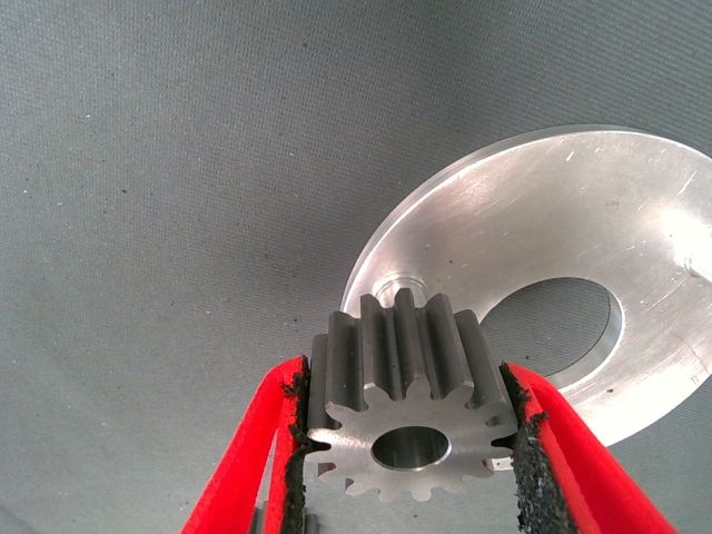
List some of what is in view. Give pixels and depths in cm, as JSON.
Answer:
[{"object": "small silvery-grey toothed spur gear", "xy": [405, 406], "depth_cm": 7.7}]

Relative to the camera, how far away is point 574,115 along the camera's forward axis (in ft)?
0.37

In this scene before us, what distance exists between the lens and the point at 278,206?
0.394 feet

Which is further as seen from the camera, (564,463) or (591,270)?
(591,270)

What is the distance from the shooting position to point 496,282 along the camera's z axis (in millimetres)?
130

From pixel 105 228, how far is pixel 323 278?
6.3cm

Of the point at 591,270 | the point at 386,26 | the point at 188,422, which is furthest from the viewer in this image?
the point at 188,422

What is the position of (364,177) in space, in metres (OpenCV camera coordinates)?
(0.000, -0.025, 0.117)

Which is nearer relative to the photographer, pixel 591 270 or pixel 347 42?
pixel 347 42

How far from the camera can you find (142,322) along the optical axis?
5.40 inches

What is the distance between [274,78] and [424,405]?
0.08 meters

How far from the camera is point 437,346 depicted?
0.08 m

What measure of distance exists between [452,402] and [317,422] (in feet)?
0.08

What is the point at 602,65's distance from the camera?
0.11 metres

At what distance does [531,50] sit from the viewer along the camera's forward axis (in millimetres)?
104

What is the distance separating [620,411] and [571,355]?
3.3 centimetres

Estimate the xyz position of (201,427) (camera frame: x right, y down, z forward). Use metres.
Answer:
(-0.061, 0.059, 0.163)

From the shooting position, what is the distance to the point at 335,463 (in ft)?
0.28
